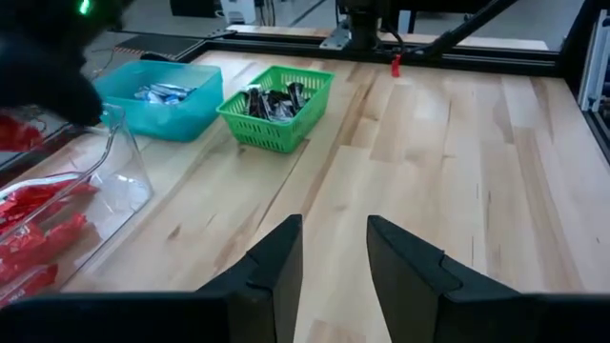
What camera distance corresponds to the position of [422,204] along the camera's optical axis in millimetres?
337

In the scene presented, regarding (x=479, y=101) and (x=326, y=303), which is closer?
(x=326, y=303)

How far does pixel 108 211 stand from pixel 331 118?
1.057 ft

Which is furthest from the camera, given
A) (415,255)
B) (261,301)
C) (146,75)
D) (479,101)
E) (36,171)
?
(146,75)

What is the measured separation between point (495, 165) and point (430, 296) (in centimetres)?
37.8

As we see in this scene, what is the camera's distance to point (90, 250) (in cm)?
31.9

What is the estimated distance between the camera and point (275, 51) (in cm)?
67.7

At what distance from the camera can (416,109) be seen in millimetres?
481

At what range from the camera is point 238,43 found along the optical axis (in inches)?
27.59

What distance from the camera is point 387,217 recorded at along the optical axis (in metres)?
0.33

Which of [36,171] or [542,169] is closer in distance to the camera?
[542,169]

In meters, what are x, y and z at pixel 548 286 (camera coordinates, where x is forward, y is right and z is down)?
(0.260, 0.205, 0.096)

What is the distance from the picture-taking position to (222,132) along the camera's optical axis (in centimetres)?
46.7

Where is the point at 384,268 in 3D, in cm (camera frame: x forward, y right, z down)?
(8.7, 2.2, 2.7)

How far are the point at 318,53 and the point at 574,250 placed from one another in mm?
533

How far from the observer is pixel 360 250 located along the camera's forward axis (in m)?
0.30

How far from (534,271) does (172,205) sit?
373mm
